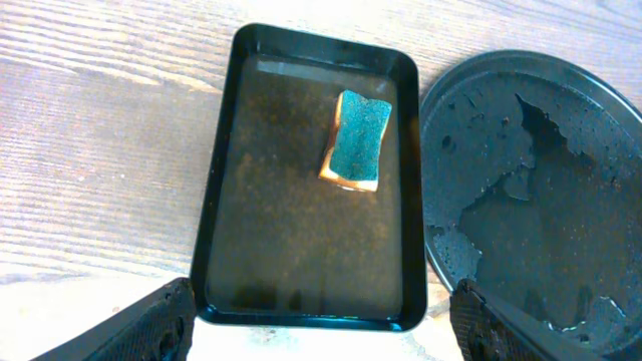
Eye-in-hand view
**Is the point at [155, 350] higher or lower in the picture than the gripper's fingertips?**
lower

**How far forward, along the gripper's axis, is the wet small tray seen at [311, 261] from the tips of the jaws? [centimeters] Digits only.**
15.9

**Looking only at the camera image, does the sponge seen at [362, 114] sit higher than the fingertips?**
yes

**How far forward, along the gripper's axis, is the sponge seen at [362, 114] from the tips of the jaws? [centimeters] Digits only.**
24.4

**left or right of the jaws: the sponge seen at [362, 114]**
right

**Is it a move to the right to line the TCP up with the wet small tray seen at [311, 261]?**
no

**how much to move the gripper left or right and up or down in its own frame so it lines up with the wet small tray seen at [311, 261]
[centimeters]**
left by 1.0; down by 12.0

